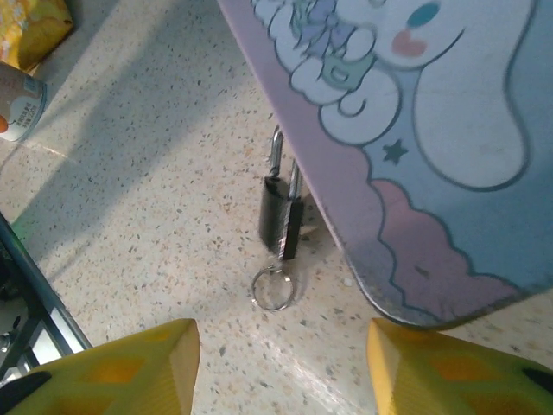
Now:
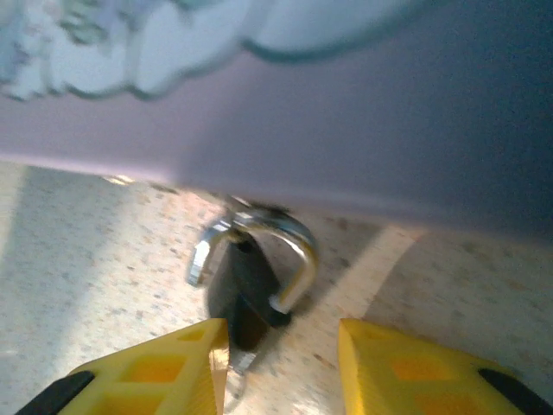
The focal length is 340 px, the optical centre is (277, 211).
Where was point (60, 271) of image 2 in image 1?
[194, 78]
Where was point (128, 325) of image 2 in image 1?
[257, 122]
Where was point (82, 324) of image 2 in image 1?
[207, 118]
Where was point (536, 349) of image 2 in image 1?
out of view
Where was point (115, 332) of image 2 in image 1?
[241, 126]
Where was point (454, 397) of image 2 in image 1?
on the gripper
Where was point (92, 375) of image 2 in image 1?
on the gripper
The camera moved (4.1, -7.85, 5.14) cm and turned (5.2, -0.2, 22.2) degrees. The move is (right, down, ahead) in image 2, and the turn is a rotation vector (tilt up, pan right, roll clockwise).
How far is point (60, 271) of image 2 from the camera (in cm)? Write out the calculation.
In image 1: (194, 78)
Lens distortion: small
Corrected for the turn = (194, 78) rotated by (-5.2, 0.2, -22.2) degrees = (160, 151)
Parallax in y = 151 − 271 = -120 px
Pixels from centre = 151 − 211 = -60 px
Depth = (focal length × move down − pixels from centre × move ahead) / parallax = (340 × (-7.85) − (-60) × 5.14) / (-120) = (-2669 − (-308.4)) / (-120) = -2360.6 / (-120) = 19.7 cm
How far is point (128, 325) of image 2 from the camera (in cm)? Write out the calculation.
In image 1: (257, 122)
Lens distortion: small
Corrected for the turn = (257, 122) rotated by (-5.2, 0.2, -22.2) degrees = (233, 167)
Parallax in y = 167 − 325 = -158 px
Pixels from centre = 167 − 211 = -44 px
Depth = (focal length × move down − pixels from centre × move ahead) / parallax = (340 × (-7.85) − (-44) × 5.14) / (-158) = (-2669 − (-226.16)) / (-158) = -2442.84 / (-158) = 15.5 cm
